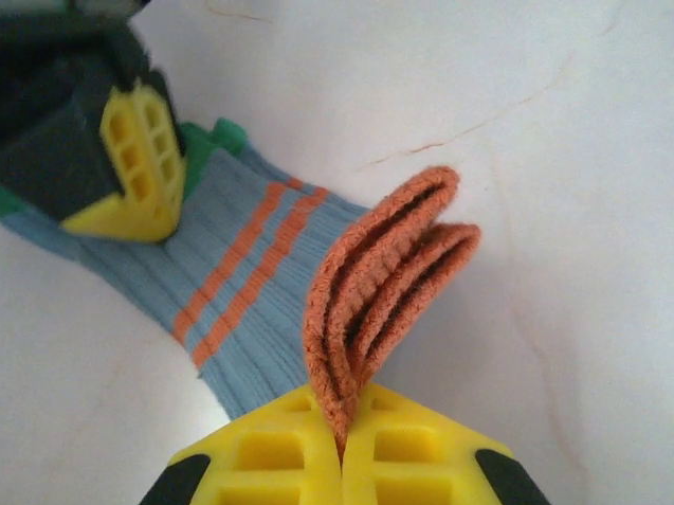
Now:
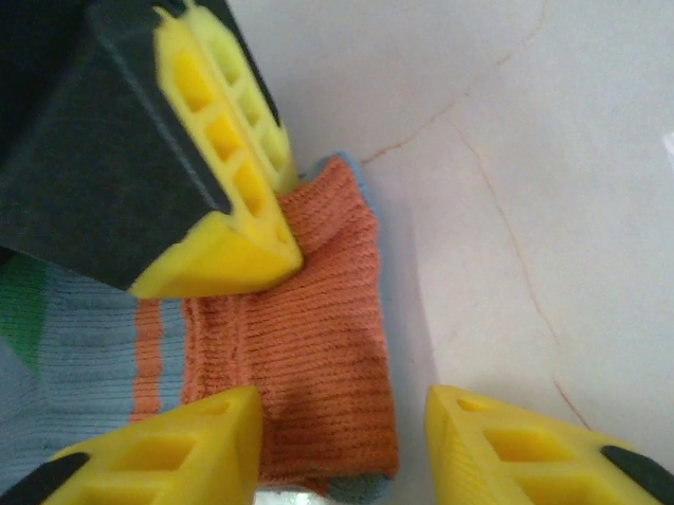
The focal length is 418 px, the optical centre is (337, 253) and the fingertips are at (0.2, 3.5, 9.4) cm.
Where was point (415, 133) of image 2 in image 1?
[453, 138]
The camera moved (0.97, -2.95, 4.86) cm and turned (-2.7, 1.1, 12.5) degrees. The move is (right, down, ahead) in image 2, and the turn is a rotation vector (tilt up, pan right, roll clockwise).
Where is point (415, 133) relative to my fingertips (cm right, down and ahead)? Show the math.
In image 1: (453, 138)
Lens distortion: small
With the camera's turn undone = (453, 138) rotated by (2.7, -1.1, -12.5) degrees = (416, 95)
Shift in y = 95 - 133 = -38 px
Pixels from centre = 95 - 253 = -158 px
Depth = (focal length * move down - pixels from centre * move ahead) / shift = (418 * (-2.95) - (-158) * 4.86) / (-38) = (-1233.1 - (-767.88)) / (-38) = -465.22 / (-38) = 12.2 cm
Right of the camera = (x - centre x) * depth / focal length = (415 - 337) * 12.2 / 418 = 2.3 cm
Down from the camera = (y - centre y) * depth / focal length = (133 - 253) * 12.2 / 418 = -3.5 cm
Offset = (right, down, depth) - fingertips = (2.3, -3.5, 12.2) - (0.2, 3.5, 9.4) = (2.1, -7.0, 2.8) cm
Is that point where the fingertips would close? no
